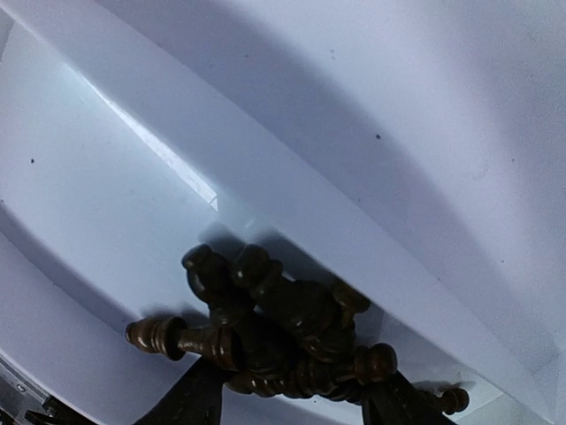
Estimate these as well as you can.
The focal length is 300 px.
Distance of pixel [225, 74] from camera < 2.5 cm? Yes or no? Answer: No
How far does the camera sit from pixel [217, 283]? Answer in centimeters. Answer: 7
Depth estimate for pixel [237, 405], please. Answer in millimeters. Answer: 109
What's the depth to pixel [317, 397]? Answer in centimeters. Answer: 11
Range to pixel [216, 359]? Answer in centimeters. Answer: 7
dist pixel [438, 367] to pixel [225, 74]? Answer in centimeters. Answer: 12
